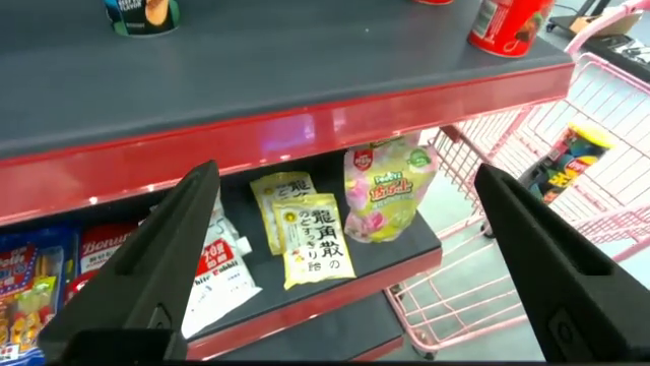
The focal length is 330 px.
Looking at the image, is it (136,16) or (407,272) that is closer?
(136,16)

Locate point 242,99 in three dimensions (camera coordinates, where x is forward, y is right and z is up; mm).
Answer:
(259, -64, 71)

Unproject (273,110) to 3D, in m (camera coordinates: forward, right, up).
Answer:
(0.259, -0.040, 0.062)

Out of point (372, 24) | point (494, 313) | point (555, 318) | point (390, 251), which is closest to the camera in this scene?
point (555, 318)

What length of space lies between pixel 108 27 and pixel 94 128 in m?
0.171

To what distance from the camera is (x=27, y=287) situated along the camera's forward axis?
51.8 centimetres

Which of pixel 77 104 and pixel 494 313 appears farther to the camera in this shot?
pixel 494 313

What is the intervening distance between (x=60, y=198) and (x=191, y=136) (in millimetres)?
94

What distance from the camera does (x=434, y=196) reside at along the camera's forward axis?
1449mm

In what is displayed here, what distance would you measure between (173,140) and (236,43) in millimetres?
141

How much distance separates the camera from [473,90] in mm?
327

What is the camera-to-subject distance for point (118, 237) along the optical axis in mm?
608

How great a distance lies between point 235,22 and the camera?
356 millimetres

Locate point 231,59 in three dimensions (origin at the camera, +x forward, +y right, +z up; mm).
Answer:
(301, -85, 119)

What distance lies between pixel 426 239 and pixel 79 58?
24.54 inches

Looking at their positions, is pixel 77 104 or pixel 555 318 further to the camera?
pixel 77 104

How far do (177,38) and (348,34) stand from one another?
17.5 centimetres

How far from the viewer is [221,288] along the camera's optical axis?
559mm

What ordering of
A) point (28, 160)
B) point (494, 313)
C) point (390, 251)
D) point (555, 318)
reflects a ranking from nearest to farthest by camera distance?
point (555, 318), point (28, 160), point (390, 251), point (494, 313)

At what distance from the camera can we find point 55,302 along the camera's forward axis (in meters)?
0.513

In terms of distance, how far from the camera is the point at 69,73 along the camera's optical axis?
27.1 centimetres

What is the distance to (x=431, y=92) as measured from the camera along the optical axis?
30.7cm

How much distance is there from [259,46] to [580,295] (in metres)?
0.320
